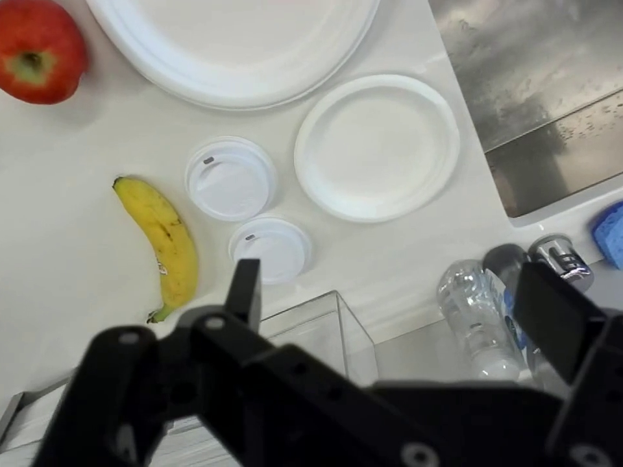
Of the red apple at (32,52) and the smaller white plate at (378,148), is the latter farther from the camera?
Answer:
yep
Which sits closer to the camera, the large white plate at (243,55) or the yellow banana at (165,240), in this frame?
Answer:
the large white plate
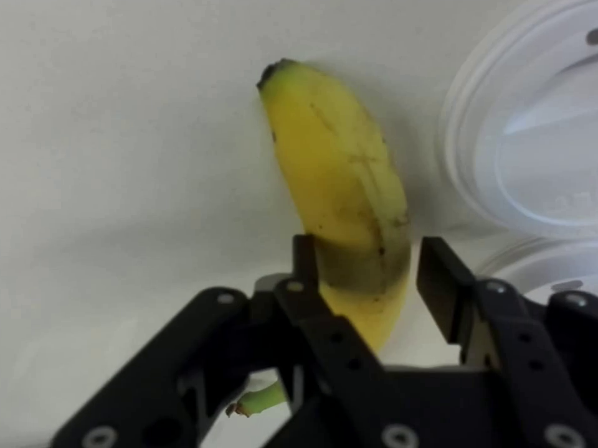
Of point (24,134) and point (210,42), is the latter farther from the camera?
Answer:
nope
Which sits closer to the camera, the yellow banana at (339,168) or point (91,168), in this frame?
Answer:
the yellow banana at (339,168)
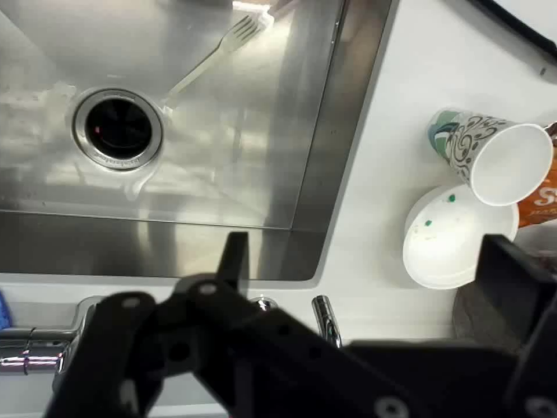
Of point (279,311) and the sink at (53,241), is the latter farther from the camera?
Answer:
yep
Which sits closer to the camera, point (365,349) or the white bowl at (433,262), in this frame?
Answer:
point (365,349)
